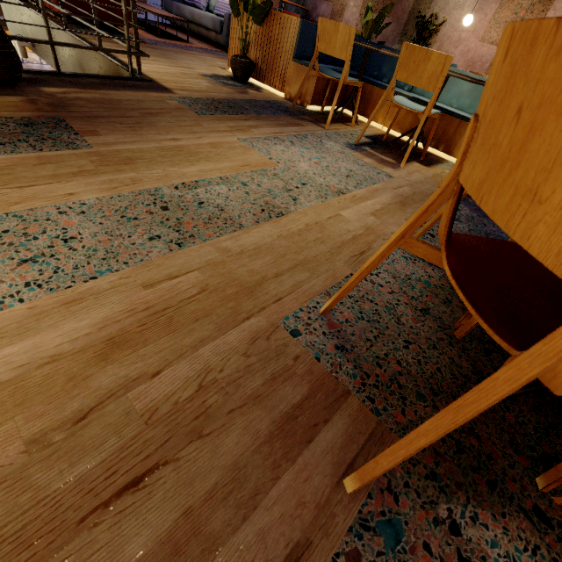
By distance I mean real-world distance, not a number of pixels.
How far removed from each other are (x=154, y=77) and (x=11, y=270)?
3023 millimetres

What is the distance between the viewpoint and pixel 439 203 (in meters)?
0.68

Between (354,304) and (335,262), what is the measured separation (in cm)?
26

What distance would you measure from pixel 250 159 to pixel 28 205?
4.29ft

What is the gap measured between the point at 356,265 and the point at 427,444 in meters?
0.92

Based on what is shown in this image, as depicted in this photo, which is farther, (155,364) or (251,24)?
(251,24)

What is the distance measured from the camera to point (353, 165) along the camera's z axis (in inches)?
95.1

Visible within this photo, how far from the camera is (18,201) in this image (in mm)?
1136

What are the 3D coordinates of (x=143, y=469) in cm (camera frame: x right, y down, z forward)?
(-30, 41, 62)

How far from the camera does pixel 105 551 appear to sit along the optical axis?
52 cm

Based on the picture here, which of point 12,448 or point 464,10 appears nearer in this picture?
point 12,448

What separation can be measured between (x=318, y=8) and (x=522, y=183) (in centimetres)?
1194

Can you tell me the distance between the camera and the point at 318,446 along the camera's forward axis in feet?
2.40

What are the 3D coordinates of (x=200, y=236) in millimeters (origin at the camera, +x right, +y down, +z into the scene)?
(-355, -196, 1242)

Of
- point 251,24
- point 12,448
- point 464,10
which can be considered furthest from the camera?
point 464,10

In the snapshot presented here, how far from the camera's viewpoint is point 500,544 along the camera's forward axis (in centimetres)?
67

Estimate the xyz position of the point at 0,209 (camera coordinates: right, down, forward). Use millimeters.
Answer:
(-1079, -275, 1081)

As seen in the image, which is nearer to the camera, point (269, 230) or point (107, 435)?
point (107, 435)

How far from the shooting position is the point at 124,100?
2.27m

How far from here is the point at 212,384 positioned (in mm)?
785

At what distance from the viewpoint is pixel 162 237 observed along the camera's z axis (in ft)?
3.87

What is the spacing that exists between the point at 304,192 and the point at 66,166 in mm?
1284

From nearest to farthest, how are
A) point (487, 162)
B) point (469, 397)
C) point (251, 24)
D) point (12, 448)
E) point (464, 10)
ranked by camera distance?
1. point (469, 397)
2. point (487, 162)
3. point (12, 448)
4. point (251, 24)
5. point (464, 10)
